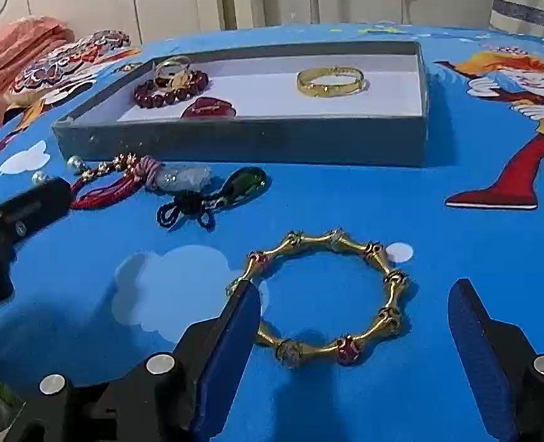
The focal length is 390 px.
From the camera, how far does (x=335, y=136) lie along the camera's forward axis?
0.21 metres

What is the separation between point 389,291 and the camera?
0.14m

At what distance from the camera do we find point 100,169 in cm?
26.5

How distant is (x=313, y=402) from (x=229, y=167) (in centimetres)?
16.1

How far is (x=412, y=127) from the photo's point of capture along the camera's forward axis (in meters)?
0.20

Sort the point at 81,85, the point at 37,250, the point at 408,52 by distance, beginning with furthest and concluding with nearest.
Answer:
the point at 81,85, the point at 408,52, the point at 37,250

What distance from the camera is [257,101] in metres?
0.32

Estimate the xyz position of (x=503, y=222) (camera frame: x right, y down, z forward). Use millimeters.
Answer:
(112, 2, 165)

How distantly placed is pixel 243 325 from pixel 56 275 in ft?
0.47

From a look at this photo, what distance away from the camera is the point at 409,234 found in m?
0.17

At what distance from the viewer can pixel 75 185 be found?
25.8cm

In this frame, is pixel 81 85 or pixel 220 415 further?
pixel 81 85

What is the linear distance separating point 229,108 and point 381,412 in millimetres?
220

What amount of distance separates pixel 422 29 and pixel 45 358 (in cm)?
56.7

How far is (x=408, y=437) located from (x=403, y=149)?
0.15m

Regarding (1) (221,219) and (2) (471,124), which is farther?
(2) (471,124)

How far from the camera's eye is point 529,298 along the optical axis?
129 mm

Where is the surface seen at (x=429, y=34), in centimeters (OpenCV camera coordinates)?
(20.8, -25.7, 45.7)

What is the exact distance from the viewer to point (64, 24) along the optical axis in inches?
47.65

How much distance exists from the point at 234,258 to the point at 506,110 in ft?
0.77

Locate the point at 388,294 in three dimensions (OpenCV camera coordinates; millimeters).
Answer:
(44, 29, 143)

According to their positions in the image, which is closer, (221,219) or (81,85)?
(221,219)

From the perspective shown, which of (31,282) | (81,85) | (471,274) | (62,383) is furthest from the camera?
(81,85)
